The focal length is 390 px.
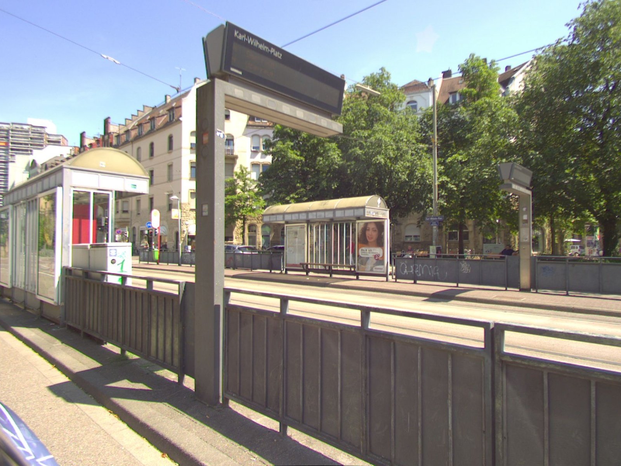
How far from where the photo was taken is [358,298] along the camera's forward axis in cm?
1062

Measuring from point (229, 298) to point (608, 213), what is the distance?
732 inches

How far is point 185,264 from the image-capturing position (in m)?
22.8

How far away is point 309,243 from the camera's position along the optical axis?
52.5 ft

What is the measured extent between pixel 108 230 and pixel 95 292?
183 cm

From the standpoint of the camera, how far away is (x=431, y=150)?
26.2 metres

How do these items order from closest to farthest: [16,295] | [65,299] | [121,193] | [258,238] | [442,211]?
[65,299]
[121,193]
[16,295]
[442,211]
[258,238]

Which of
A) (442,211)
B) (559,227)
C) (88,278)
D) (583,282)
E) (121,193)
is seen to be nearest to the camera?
(88,278)

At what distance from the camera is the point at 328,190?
2731cm

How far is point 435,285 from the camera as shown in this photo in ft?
41.1

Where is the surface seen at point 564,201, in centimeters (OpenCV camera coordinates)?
(1195, -145, 1790)

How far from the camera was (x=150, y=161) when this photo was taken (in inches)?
1964

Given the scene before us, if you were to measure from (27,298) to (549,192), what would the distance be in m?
18.4

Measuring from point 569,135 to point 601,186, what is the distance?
427 centimetres

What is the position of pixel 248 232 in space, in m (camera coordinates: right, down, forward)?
(-7.31, -0.03, 45.96)

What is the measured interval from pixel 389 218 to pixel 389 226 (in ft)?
0.93

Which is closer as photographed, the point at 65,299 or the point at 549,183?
the point at 65,299

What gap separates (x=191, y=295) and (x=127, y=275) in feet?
23.7

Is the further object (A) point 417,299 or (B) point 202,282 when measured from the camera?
(B) point 202,282

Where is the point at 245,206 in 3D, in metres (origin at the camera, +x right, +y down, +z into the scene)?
(-6.93, -2.71, 41.32)

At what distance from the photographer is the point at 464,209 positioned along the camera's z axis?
87.1ft

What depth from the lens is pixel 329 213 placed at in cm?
1344

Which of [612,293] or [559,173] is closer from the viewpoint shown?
[612,293]
